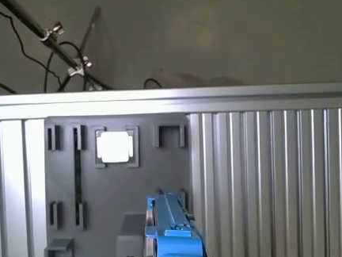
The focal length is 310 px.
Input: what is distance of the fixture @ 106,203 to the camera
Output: Close to 17.3 inches.
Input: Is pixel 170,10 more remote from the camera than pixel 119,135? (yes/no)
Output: yes
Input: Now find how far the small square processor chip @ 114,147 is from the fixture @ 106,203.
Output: About 3.3 inches apart.
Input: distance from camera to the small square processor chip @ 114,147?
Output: Estimated at 16.9 inches.
